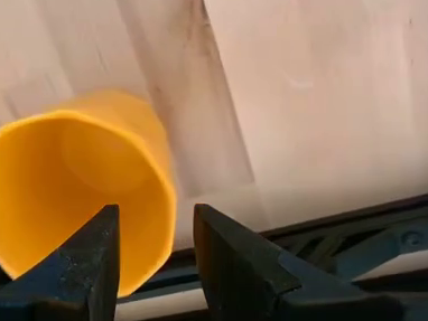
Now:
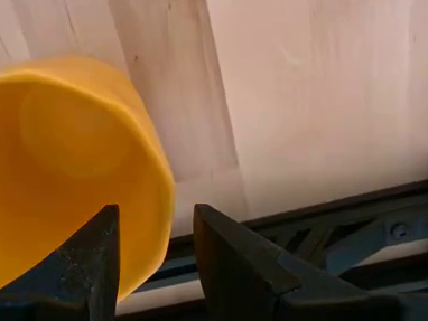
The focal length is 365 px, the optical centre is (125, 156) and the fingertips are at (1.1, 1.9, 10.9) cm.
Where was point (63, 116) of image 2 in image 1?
[94, 144]
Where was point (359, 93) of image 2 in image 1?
[363, 111]
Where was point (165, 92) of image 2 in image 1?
[183, 117]
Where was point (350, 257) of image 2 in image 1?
[362, 264]
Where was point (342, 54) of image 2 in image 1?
[343, 77]
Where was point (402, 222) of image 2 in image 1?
[414, 230]
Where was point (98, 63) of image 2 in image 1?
[125, 96]
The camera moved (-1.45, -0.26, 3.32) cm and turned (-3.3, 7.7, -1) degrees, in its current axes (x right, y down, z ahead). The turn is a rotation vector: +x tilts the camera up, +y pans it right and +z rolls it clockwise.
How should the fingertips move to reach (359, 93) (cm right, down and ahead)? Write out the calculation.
Match in image 1: (363, 111)
Lens distortion: small
Without the rotation = (363, 111) rotated by (3.3, -7.7, 1) degrees = (301, 97)
Parallax in x = 301 - 359 = -58 px
Pixels from centre = 301 - 125 = 176 px
Depth = (focal length * move right - pixels from centre * move ahead) / parallax = (365 * (-1.45) - 176 * 3.32) / (-58) = (-529.25 - 584.32) / (-58) = -1113.57 / (-58) = 19.2 cm
Right of the camera: about 12.5 cm
Down from the camera: about -3.3 cm
From the fingertips = (right, down, depth) - fingertips = (12.5, -3.3, 19.2) - (1.1, 1.9, 10.9) = (11.4, -5.2, 8.3) cm
Is that point where the fingertips would close? no
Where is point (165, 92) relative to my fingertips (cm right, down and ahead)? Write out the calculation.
Match in image 1: (183, 117)
Lens distortion: small
Without the rotation = (183, 117) rotated by (3.3, -7.7, 1) degrees = (135, 97)
Parallax in x = 135 - 165 = -30 px
Pixels from centre = 135 - 125 = 10 px
Depth = (focal length * move right - pixels from centre * move ahead) / parallax = (365 * (-1.45) - 10 * 3.32) / (-30) = (-529.25 - 33.2) / (-30) = -562.45 / (-30) = 18.7 cm
Right of the camera = (x - centre x) * depth / focal length = (165 - 125) * 18.7 / 365 = 2.0 cm
Down from the camera = (y - centre y) * depth / focal length = (92 - 156) * 18.7 / 365 = -3.3 cm
From the fingertips = (right, down, depth) - fingertips = (2.0, -3.3, 18.7) - (1.1, 1.9, 10.9) = (0.9, -5.2, 7.8) cm
Is that point where the fingertips would close? no
